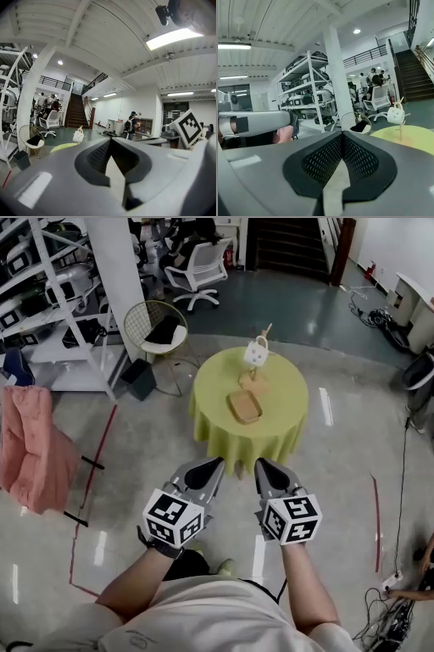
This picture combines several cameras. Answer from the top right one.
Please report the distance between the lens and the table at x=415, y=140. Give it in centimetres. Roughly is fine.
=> 49 cm
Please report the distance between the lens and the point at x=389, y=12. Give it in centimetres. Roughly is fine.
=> 293 cm
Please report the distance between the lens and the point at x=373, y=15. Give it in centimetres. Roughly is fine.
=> 338 cm
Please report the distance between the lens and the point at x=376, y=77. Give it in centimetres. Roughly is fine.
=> 162 cm
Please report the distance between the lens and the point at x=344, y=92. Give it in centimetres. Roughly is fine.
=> 179 cm
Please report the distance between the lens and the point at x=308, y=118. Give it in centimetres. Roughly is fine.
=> 236 cm
